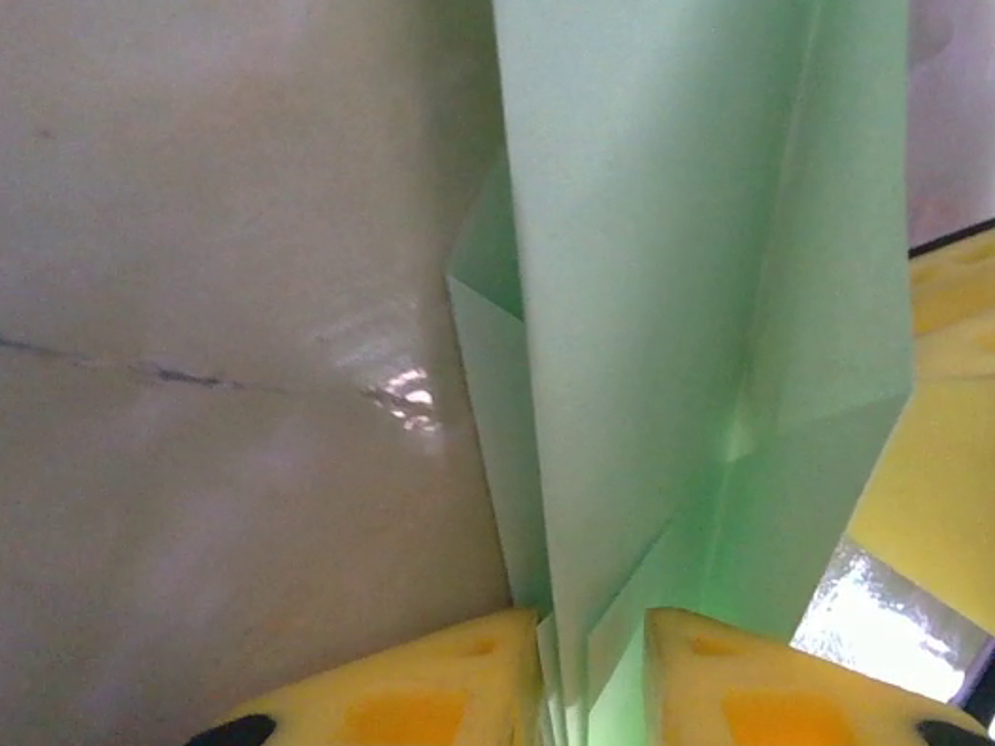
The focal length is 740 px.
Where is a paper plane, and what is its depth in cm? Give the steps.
Location: (678, 254)
Opposite edges: (465, 366), (910, 366)
Size in pixels = 910 − 465 = 445 px
Actual size ≈ 5.0 cm
Distance = focal length × actual size ÷ size in pixels = 740 × 5.0 ÷ 445 = 8.3 cm
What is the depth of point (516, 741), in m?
0.074
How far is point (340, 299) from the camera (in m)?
0.068
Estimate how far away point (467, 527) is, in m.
0.085
